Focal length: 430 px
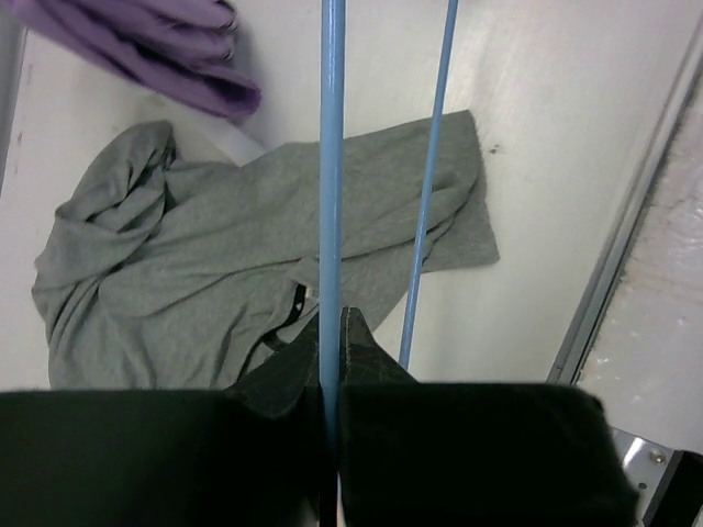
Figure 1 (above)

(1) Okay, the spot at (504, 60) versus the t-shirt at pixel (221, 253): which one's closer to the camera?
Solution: The spot at (504, 60) is closer to the camera.
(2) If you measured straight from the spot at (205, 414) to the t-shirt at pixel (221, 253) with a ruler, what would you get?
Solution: Just about 0.449 metres.
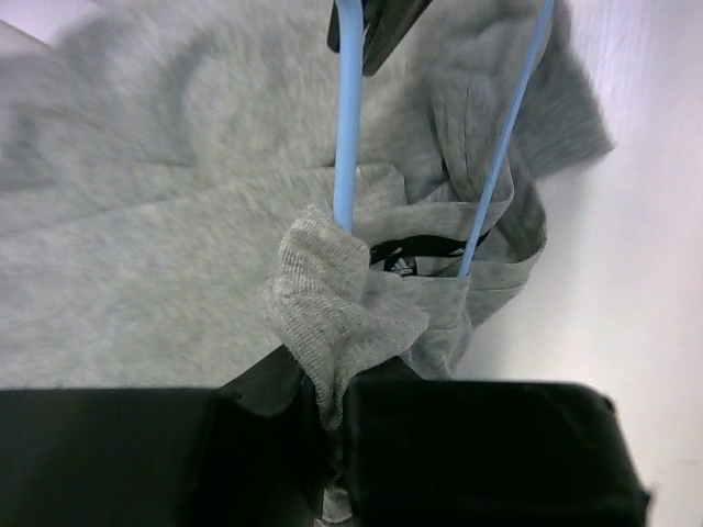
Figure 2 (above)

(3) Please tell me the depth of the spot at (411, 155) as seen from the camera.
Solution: The spot at (411, 155) sits about 0.203 metres away.
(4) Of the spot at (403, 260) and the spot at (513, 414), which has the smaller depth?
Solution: The spot at (513, 414) is nearer the lens.
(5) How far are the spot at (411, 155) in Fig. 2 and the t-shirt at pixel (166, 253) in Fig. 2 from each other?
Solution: About 0.135 metres, straight-line.
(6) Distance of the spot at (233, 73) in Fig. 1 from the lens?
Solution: Estimated at 0.392 metres.
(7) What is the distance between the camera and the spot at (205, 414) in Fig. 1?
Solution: It's roughly 0.039 metres from the lens.
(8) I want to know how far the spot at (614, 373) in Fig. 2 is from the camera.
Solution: I'd estimate 0.214 metres.
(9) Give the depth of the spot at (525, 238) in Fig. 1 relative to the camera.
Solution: That's 0.389 metres.
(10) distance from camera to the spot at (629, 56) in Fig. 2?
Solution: It's roughly 0.202 metres from the lens.
